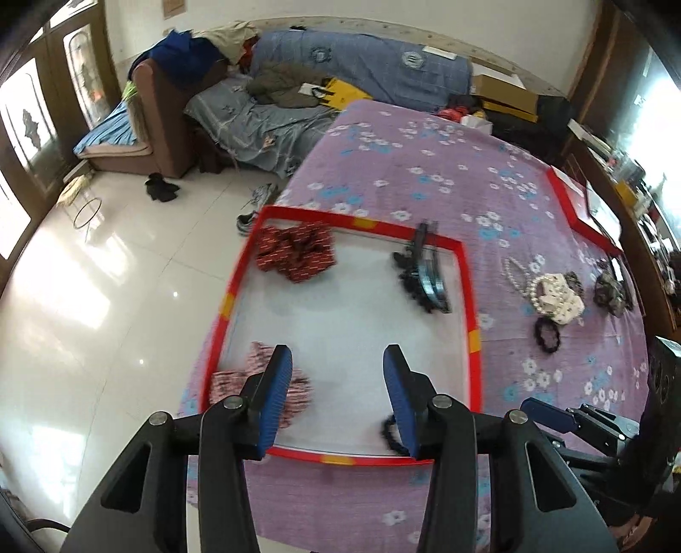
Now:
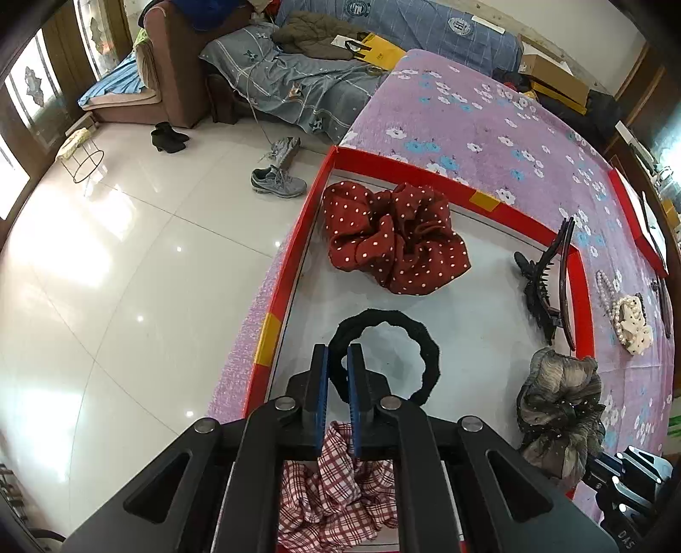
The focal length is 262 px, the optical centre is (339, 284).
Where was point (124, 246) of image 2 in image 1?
[124, 289]
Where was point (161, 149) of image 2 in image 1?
[155, 198]
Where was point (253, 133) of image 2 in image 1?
[236, 182]
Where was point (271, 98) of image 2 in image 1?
[249, 148]
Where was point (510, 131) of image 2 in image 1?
[424, 160]
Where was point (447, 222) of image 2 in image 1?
[325, 240]
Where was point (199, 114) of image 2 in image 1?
[187, 164]
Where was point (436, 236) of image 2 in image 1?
[317, 249]
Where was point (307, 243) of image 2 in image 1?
[250, 262]
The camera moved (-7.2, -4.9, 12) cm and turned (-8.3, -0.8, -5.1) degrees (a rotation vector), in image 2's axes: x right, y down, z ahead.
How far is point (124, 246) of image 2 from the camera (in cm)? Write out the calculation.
Match in image 1: (124, 289)
Lens distortion: too large to triangulate
Estimated depth: about 96.5 cm
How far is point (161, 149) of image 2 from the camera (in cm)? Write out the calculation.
Match in image 1: (155, 198)
Lens distortion: too large to triangulate
Estimated depth: about 115.7 cm
